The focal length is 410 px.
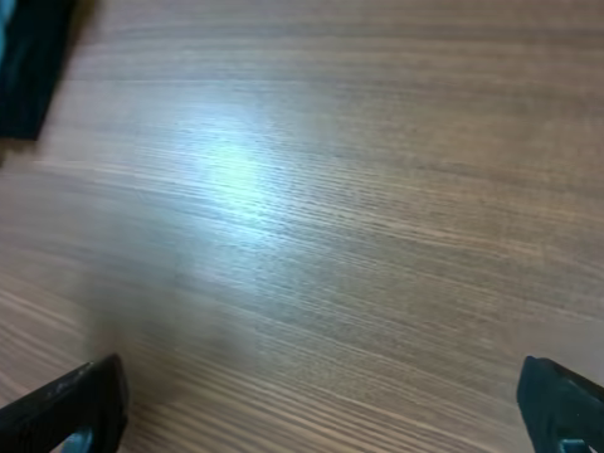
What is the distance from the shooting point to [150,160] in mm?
392

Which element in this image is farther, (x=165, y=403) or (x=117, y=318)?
(x=117, y=318)

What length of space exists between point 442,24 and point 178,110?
0.242 metres

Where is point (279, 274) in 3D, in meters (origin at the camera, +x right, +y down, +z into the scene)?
(-0.016, 0.038, 0.319)

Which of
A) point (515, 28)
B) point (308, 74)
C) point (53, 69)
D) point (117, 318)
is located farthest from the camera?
point (53, 69)

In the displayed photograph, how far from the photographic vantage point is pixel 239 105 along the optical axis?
36.2cm

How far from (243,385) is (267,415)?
2.9cm

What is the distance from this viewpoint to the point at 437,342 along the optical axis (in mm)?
265

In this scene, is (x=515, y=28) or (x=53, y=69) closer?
(x=515, y=28)

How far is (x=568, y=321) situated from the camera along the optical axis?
0.776 feet

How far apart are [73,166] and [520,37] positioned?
42.5 cm

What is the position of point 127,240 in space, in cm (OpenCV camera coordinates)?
(-15.9, 1.3, 38.8)

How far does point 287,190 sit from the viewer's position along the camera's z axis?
32.9 cm

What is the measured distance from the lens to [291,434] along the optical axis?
11.65 inches

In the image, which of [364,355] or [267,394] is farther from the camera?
[267,394]

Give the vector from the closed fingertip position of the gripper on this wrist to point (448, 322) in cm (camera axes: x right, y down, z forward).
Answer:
(9.1, 2.9, 17.0)

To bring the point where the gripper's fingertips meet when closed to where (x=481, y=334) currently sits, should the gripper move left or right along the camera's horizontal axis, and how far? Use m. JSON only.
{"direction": "right", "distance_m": 0.109}

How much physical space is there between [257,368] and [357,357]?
8.0cm

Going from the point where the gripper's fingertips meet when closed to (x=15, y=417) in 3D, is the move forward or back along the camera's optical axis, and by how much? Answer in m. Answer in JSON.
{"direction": "back", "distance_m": 0.028}

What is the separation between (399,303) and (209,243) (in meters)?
0.166

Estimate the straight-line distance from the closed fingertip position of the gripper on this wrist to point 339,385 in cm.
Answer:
20.9

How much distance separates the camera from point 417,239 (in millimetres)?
281

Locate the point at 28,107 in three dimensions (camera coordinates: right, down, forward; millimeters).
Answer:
(-290, -127, 453)

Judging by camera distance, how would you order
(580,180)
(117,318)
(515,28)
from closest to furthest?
(580,180) → (515,28) → (117,318)

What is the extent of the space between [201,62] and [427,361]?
1.063 ft

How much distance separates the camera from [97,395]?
0.085 m

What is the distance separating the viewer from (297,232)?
319mm
